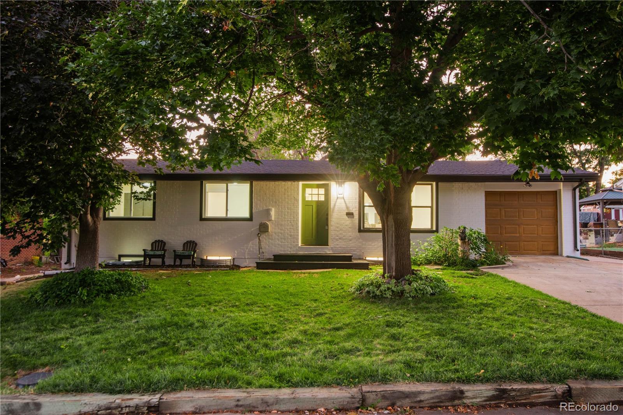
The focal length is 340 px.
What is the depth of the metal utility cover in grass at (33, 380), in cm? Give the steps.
Edges: (15, 382), (51, 375)
Real span ≈ 36.9 cm
Span in the image = sqrt((51 - 15)^2 + (382 - 375)^2) = 37 px
Depth = focal length * real span / span in the image = 340 * 36.9 / 37 = 339.1 cm
